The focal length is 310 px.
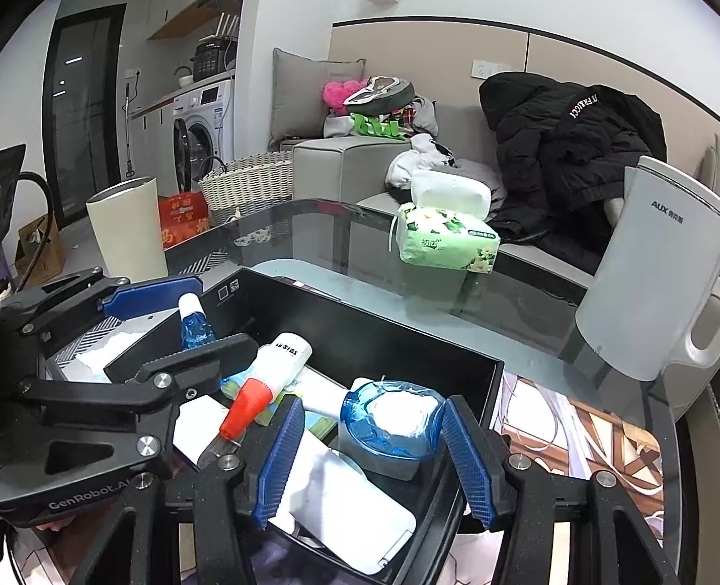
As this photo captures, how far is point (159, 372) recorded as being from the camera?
9.3cm

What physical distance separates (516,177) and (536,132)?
163 mm

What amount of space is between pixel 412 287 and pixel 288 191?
0.91 meters

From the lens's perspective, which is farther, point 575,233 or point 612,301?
point 575,233

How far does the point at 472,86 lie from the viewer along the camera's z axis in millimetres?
1080

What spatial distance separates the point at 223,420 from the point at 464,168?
3.516ft

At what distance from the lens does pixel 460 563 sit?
109 mm

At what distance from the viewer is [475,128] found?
108.0 cm

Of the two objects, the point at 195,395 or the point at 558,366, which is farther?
the point at 558,366

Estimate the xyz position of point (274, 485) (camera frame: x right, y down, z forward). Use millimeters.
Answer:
(-26, 55, 74)

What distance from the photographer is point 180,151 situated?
132.6cm

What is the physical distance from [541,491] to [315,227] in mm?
469

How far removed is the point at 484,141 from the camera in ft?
3.55

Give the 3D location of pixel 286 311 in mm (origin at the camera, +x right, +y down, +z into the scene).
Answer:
(-49, 12, 199)

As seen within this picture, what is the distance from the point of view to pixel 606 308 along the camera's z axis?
262mm

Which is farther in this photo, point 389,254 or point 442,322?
point 389,254

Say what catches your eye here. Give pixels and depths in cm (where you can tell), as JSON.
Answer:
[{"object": "white AUX kettle", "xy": [661, 276]}, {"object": "beige tumbler", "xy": [125, 229], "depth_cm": 23.7}, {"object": "green tissue pack", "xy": [447, 240], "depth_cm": 35.1}, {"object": "red cap", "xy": [246, 407], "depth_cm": 14.7}, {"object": "black tray", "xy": [460, 351], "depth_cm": 14.9}, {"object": "white cap", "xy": [190, 305], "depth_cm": 14.6}]

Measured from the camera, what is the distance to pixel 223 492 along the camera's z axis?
6.0cm
